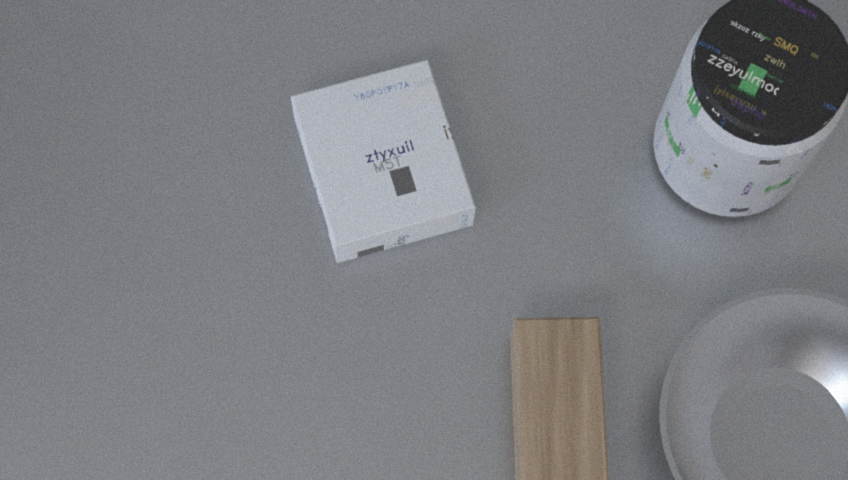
From the viewpoint of this photo, the jar at [751, 104] is 29.2 inches away.
Measured point to point, the jar at [751, 104] and the surface at [387, 243] are 7.6 inches apart.
The box at [383, 161] is at a depth of 32.1 inches.
Going straight from the box at [383, 161] to the surface at [708, 42] covers 6.6 inches.
The distance from the camera to the surface at [387, 243] is 32.4 inches.
The camera sees the surface at [249, 33] at a depth of 34.1 inches.
The image puts the surface at [794, 123] at a depth of 29.1 inches.
The image puts the surface at [530, 157] at a depth of 33.5 inches.
